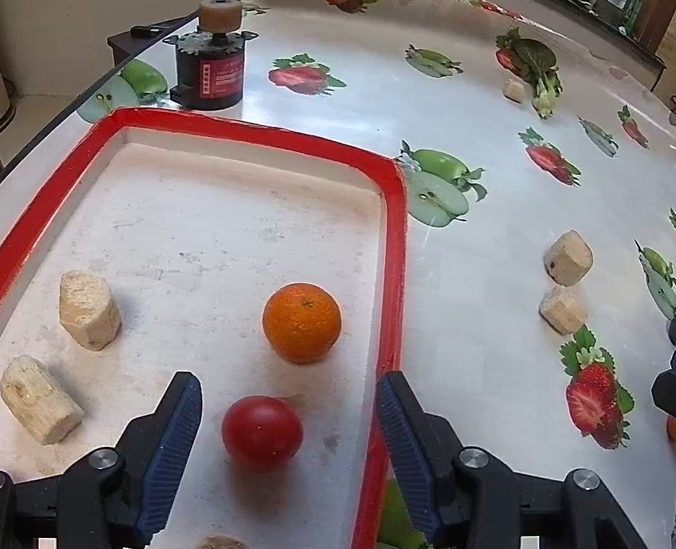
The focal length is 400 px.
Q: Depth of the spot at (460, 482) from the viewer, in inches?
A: around 3.0 inches
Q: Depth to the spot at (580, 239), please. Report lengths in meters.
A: around 0.259 meters
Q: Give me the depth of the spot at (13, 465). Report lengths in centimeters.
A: around 12.3 centimeters
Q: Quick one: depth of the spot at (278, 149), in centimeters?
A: around 25.8 centimeters
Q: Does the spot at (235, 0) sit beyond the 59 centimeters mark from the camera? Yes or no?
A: no
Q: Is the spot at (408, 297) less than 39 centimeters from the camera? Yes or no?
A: yes
